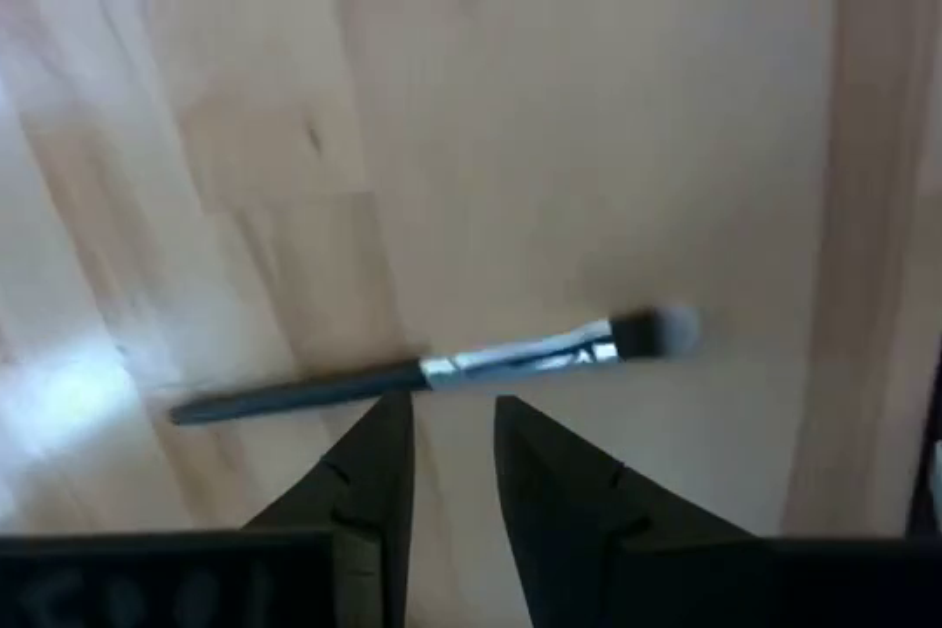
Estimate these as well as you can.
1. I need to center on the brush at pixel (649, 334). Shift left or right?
Right!
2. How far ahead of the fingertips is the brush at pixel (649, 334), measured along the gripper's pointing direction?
Estimated 0.9 centimetres.
